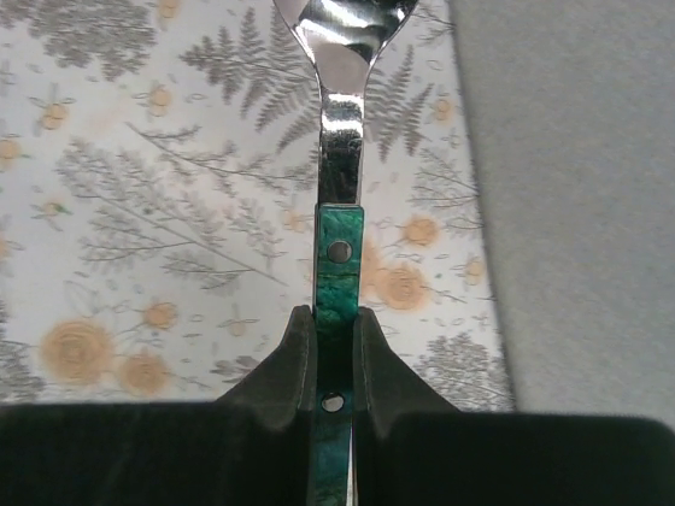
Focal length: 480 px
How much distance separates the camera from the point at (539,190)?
0.317 metres
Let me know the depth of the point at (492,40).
0.311 metres
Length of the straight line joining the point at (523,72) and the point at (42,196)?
0.314 metres
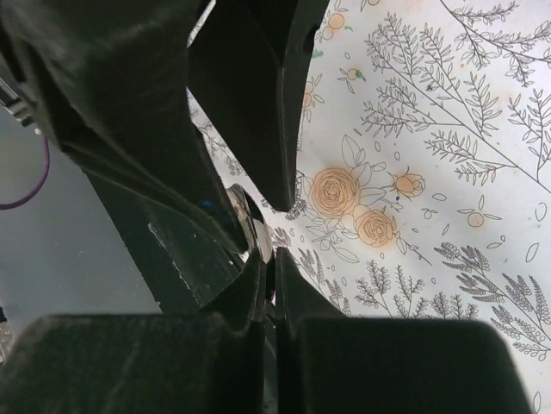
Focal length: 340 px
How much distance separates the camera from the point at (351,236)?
0.257 metres
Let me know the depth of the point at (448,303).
0.225 metres
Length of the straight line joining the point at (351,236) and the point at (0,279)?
0.659 metres
